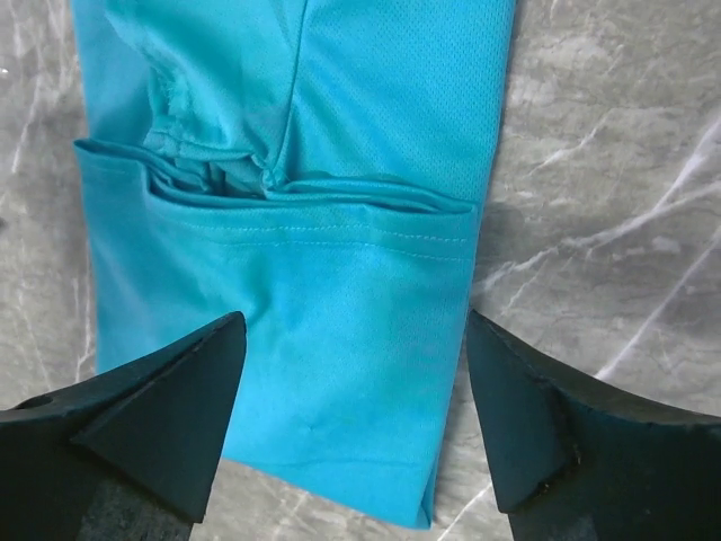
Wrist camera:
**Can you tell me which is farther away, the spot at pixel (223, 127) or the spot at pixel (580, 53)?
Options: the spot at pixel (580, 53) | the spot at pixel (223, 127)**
the spot at pixel (223, 127)

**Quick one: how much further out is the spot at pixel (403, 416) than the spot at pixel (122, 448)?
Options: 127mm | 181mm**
127mm

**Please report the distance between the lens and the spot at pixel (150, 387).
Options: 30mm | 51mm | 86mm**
86mm

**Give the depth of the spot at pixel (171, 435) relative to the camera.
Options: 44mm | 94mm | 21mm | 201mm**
94mm

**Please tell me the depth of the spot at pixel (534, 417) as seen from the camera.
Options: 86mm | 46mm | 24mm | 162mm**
86mm

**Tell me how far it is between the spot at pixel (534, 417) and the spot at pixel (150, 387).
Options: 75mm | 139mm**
75mm

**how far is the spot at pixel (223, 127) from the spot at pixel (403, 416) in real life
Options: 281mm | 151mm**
151mm

